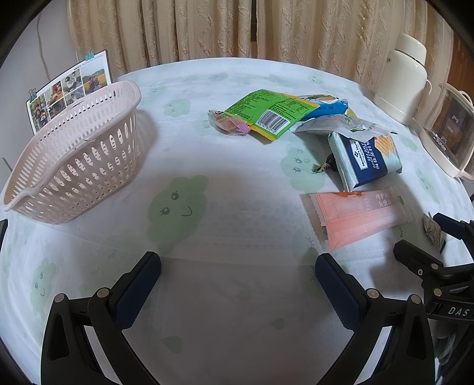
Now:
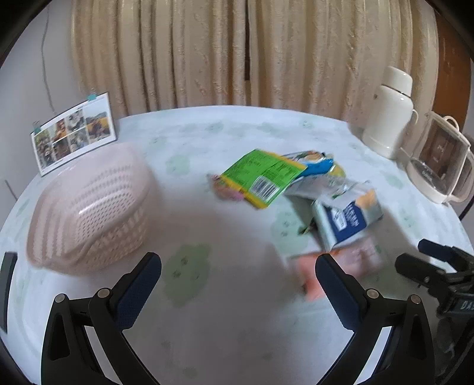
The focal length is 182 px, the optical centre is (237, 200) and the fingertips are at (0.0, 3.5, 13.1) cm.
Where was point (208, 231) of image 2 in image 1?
[206, 163]
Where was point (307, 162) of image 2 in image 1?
[320, 102]
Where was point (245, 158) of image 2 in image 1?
[251, 95]
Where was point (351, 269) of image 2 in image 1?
[376, 215]
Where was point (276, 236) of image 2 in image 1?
[287, 171]
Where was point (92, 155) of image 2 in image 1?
[84, 96]
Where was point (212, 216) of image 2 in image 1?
[213, 150]
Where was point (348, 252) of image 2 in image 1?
[371, 195]
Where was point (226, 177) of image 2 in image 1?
[229, 112]
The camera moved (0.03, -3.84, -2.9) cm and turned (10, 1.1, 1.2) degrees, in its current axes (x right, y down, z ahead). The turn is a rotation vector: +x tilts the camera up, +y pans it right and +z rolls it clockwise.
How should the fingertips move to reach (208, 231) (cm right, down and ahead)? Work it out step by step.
Match in image 1: (206, 163)
Lens distortion: small
Corrected for the turn = (206, 163) rotated by (-10, -1.1, -1.2) degrees = (203, 196)
Disparity in y = 196 - 231 = -35 px
Pixels from centre = 196 - 200 = -4 px
Depth = (focal length * move down - pixels from centre * move ahead) / disparity = (182 * (-3.84) - (-4) * (-2.9)) / (-35) = (-698.88 - 11.6) / (-35) = -710.48 / (-35) = 20.3 cm
Right of the camera ≈ -3.4 cm
Down from the camera ≈ 3.6 cm
From the fingertips = (right, down, depth) - fingertips = (-3.4, 3.6, 20.3) - (0.0, 3.5, 13.1) = (-3.4, 0.1, 7.2) cm
Would closing now pinch that exact spot? no
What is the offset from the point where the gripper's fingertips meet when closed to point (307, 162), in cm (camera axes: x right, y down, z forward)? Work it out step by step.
Match in image 1: (320, 102)
Lens distortion: too large to triangulate
Estimated depth ≈ 24.0 cm
Right of the camera ≈ 9.9 cm
Down from the camera ≈ -5.3 cm
From the fingertips = (right, down, depth) - fingertips = (9.9, -5.3, 24.0) - (0.0, 3.5, 13.1) = (9.9, -8.8, 10.9) cm
Would closing now pinch that exact spot? no
